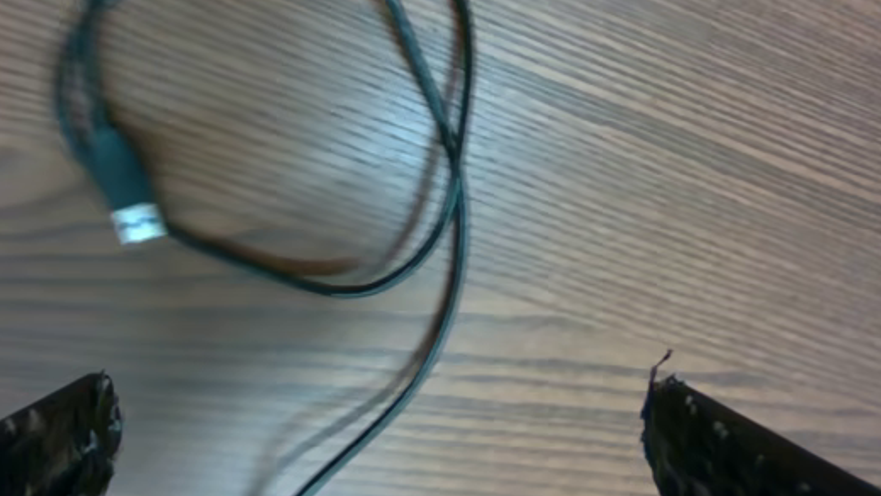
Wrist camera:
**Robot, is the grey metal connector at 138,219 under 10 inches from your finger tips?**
Yes

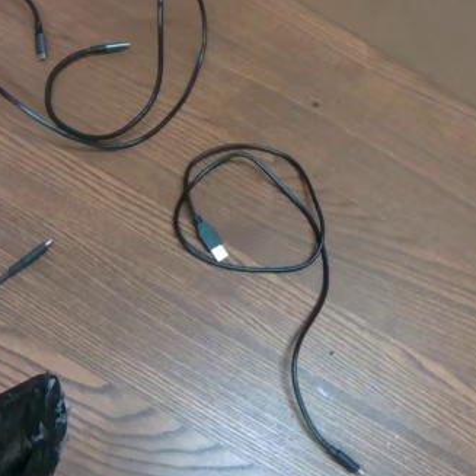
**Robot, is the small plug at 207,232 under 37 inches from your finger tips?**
Yes

